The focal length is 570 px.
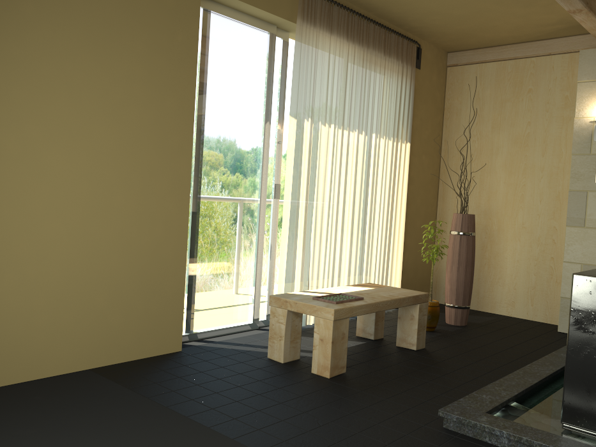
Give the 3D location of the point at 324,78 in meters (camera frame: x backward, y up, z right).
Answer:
(-4.43, 1.13, 0.21)

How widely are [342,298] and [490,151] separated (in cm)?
293

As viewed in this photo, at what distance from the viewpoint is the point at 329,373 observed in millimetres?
3247

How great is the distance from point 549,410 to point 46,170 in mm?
2851

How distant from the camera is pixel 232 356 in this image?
3.57 m

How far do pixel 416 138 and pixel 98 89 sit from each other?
135 inches

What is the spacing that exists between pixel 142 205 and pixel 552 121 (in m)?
3.91

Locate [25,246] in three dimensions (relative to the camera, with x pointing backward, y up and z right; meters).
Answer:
(-2.84, -0.12, -1.37)

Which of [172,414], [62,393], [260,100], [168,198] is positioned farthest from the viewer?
[260,100]

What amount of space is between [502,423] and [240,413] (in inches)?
46.5

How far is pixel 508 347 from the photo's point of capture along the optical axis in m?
4.28

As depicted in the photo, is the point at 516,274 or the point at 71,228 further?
the point at 516,274

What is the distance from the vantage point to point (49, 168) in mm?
2900

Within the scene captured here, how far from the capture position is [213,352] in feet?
11.9

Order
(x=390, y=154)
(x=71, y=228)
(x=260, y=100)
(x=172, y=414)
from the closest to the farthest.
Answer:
(x=172, y=414) → (x=71, y=228) → (x=260, y=100) → (x=390, y=154)

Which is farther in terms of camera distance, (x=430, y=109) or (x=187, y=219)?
(x=430, y=109)

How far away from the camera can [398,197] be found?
5368 mm

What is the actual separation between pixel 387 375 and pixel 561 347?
1.80 metres

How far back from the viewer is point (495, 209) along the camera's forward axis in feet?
18.5

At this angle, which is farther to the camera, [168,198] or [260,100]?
[260,100]

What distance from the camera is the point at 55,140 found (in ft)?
9.54

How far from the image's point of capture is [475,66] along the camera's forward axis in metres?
5.78

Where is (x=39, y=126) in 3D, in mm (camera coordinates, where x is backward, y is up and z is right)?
(-2844, 488, -1303)
